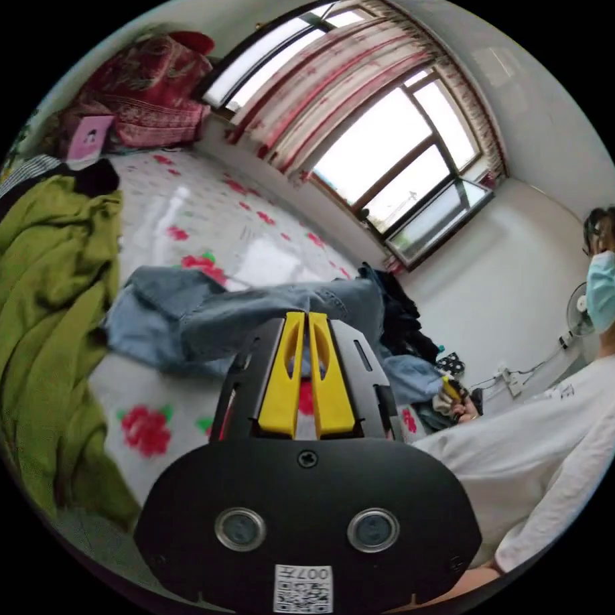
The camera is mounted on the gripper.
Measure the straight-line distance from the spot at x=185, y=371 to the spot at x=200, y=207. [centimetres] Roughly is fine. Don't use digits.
seventy-nine centimetres
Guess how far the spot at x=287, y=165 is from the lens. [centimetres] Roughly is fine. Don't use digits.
one hundred forty-nine centimetres
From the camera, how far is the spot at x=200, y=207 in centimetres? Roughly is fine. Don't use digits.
seventy-five centimetres
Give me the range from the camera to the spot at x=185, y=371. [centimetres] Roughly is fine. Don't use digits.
thirty-one centimetres
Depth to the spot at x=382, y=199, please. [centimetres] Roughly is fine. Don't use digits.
two hundred fifteen centimetres
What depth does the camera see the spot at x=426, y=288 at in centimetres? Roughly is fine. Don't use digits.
two hundred sixteen centimetres
